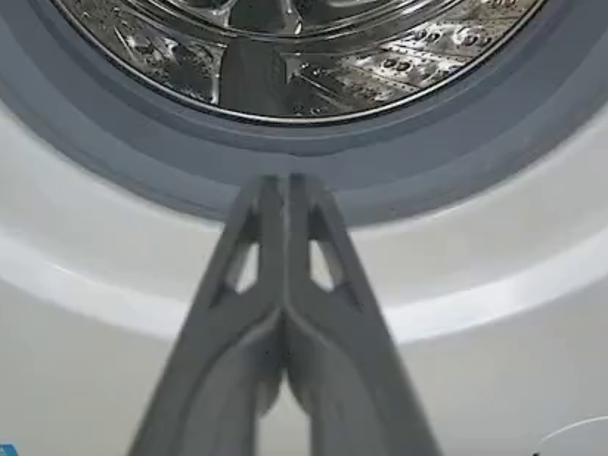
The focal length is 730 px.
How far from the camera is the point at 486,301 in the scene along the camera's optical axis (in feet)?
1.43

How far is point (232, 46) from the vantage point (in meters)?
0.48

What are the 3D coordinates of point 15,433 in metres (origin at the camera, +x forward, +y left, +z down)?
(0.509, 0.200, 0.141)

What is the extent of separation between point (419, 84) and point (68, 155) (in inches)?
8.65

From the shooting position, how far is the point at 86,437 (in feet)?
1.68

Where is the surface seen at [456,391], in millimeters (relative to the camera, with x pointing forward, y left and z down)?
(483, -97, 106)

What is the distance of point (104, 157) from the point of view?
371 millimetres

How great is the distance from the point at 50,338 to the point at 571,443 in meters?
0.37

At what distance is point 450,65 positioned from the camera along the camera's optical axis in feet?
1.45

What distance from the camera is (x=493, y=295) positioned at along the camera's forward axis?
0.43 m

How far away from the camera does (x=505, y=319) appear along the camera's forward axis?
0.43 metres

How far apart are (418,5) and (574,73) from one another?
13.8 centimetres

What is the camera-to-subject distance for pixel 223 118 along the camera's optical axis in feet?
1.50

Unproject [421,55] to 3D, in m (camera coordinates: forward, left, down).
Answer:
(0.455, -0.073, -0.110)

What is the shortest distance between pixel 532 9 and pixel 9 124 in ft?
0.94

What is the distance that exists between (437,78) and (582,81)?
0.12m

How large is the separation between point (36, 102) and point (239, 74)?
16.2 centimetres

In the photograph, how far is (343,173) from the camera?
409mm
